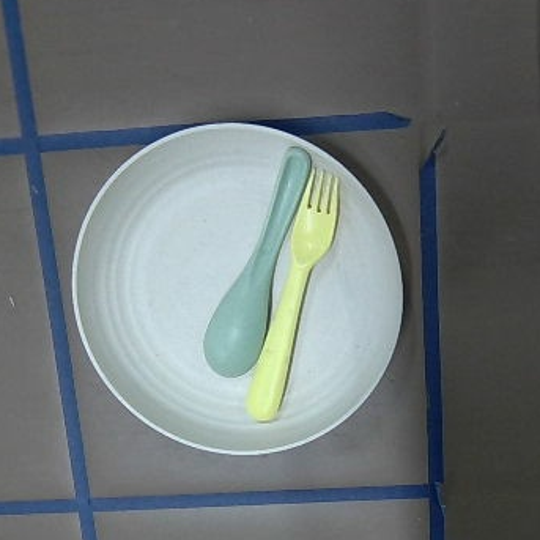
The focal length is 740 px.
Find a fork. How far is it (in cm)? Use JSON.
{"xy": [288, 310], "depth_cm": 45.4}
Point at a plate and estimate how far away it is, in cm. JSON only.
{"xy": [148, 317], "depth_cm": 47.0}
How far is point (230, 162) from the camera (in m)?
0.44
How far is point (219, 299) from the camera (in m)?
0.47
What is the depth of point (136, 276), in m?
0.46
